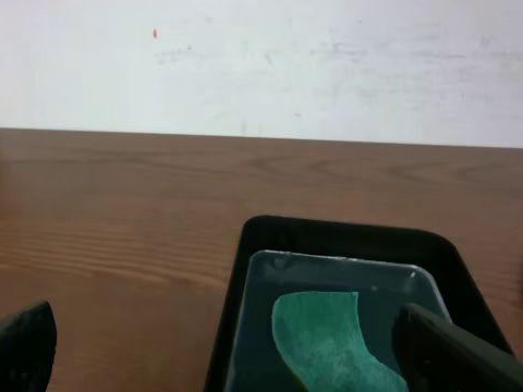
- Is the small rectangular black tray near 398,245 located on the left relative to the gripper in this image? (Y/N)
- N
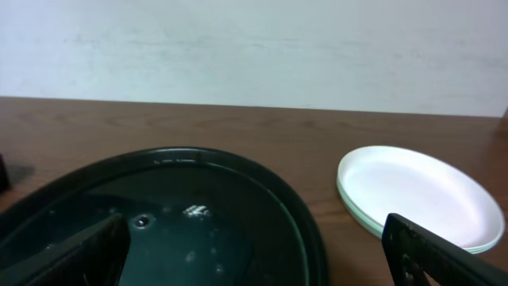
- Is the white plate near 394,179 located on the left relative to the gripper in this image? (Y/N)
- N
